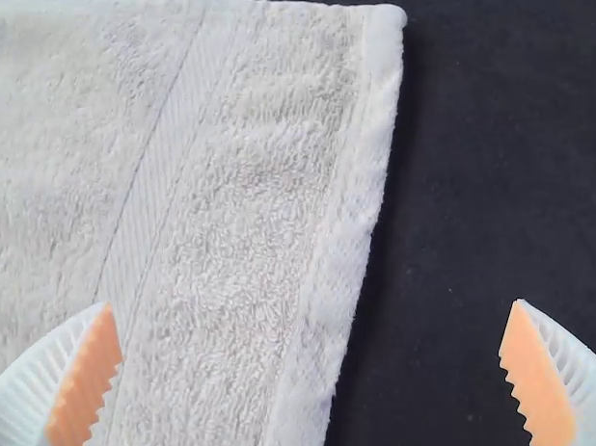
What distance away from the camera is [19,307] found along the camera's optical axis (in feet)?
0.546

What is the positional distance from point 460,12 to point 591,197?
9.2cm

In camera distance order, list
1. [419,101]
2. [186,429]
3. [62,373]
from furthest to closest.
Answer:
[419,101], [186,429], [62,373]

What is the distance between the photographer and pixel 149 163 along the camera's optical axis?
18.2 cm

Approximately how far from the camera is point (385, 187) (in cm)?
17.2

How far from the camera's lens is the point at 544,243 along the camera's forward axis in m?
0.161

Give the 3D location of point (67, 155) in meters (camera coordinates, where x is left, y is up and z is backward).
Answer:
(0.089, 0.026, -0.186)

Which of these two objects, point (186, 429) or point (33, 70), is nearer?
point (186, 429)

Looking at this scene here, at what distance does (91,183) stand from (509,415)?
16.4cm

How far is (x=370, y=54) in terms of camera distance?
0.606ft

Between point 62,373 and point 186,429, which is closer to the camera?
point 62,373

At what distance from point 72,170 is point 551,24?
20.5cm

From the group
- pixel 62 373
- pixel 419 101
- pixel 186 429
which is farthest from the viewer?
pixel 419 101

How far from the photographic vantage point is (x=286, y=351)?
0.155 m

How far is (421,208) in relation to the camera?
16.9 cm

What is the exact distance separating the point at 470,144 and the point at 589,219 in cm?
5.2

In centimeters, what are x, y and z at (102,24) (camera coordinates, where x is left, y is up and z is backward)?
(8.8, 9.0, -20.9)

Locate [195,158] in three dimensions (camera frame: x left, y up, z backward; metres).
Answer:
(0.035, 0.022, -0.180)

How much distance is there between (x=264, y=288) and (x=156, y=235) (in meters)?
0.041

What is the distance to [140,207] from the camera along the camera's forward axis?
6.94 inches

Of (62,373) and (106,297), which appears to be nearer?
(62,373)

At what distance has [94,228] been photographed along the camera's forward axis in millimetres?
175

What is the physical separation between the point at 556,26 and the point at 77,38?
0.697ft
